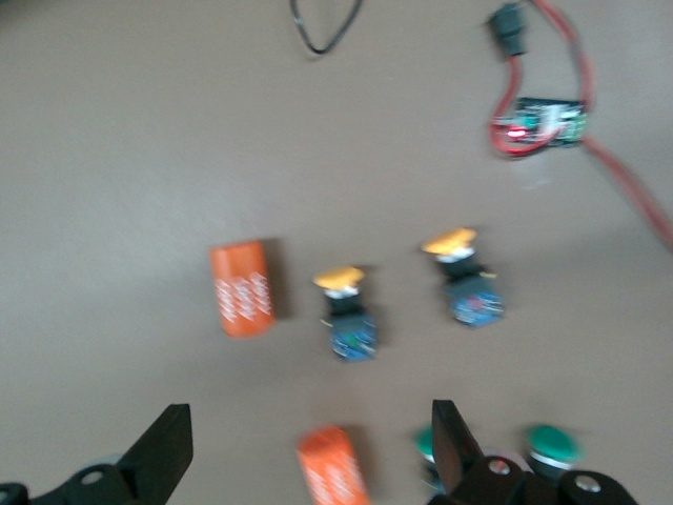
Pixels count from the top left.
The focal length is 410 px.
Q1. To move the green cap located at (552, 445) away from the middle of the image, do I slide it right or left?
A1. Right.

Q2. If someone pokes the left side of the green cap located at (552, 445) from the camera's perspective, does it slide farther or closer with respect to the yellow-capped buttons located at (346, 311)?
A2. Farther.

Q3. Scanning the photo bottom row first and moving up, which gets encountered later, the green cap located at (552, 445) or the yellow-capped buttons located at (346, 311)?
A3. The yellow-capped buttons.

